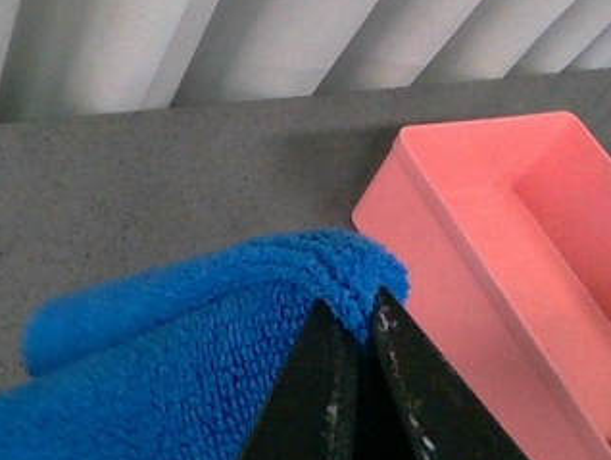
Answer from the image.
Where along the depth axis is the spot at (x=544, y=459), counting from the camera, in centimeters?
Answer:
Somewhere near 53.7 centimeters.
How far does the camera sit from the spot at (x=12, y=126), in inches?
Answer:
Approximately 22.6 inches.
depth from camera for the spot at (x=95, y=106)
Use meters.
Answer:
The spot at (x=95, y=106) sits about 0.624 meters away.
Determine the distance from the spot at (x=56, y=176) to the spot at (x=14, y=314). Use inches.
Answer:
My estimate is 4.9 inches.
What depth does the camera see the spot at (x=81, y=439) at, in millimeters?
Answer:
About 125 millimeters from the camera.
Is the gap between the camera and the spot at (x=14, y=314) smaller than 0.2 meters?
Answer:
No
